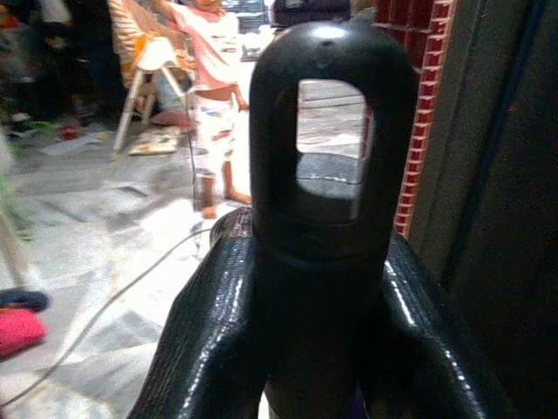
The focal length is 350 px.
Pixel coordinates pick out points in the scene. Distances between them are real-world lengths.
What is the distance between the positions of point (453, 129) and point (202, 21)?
3.367ft

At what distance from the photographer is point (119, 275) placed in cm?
125.3

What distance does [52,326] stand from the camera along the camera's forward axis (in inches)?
42.64

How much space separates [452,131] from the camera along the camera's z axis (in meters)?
0.531

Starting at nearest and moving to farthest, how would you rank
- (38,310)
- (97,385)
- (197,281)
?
(197,281)
(97,385)
(38,310)

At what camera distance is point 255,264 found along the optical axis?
6.2 cm

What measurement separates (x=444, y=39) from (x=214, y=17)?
1.010 m

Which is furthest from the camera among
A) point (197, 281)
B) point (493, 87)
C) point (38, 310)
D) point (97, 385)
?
point (38, 310)

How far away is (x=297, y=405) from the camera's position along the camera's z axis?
0.294 feet

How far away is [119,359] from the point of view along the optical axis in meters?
0.984

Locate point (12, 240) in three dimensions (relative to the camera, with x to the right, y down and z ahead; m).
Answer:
(-0.849, 0.102, 1.121)

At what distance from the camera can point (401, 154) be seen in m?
0.059

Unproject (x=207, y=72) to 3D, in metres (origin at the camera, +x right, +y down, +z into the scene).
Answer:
(-0.269, -0.501, 1.300)

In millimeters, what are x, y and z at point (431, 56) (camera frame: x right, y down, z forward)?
(201, -202, 469)

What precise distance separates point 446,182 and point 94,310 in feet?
3.570

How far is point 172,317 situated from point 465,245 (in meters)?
0.675

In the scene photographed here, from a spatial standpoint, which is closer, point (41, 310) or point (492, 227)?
point (492, 227)

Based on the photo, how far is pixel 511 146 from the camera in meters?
0.525

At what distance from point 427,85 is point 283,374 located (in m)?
0.513

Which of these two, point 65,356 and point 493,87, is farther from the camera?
point 65,356

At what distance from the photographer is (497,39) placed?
46.3 centimetres

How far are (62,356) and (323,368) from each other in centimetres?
118.3

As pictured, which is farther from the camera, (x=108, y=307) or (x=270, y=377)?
(x=108, y=307)
